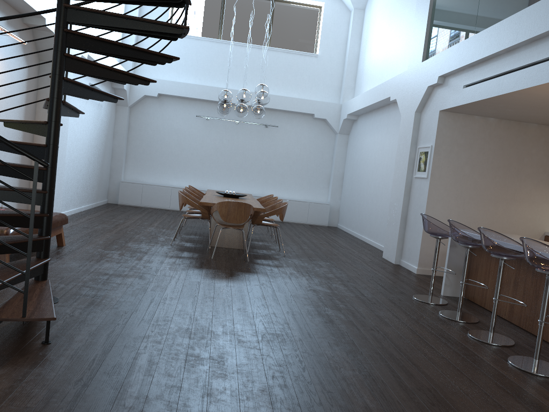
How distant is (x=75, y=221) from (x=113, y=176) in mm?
4043

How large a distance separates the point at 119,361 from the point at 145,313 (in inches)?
39.6

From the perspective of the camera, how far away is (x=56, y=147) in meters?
3.87

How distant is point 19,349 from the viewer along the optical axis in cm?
299

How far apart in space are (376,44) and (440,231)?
7328 millimetres

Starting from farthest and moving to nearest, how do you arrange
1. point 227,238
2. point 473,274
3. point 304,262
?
point 227,238, point 304,262, point 473,274

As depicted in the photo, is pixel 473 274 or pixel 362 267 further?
pixel 362 267

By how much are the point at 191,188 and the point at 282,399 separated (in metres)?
7.26

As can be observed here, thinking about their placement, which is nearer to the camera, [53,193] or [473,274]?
[53,193]

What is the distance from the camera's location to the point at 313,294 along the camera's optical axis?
17.3 feet

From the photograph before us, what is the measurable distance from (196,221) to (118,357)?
7.75 m

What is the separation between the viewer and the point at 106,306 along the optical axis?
4.03 metres

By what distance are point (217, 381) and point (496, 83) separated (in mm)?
4839

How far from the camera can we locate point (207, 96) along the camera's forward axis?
41.1ft

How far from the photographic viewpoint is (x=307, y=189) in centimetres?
1331

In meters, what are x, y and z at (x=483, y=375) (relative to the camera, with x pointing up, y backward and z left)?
(-1.23, -3.46, -1.52)

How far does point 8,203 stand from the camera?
6.59 metres

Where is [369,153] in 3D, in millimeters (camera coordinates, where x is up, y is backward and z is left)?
(1213, -11030, -2195)

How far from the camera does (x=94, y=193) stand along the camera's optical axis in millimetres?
11074

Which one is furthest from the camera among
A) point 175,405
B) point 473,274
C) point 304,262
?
point 304,262

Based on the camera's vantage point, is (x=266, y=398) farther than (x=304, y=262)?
No

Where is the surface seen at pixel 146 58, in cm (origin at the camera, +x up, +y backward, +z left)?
(131, -422, 113)

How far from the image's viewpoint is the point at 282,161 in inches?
518
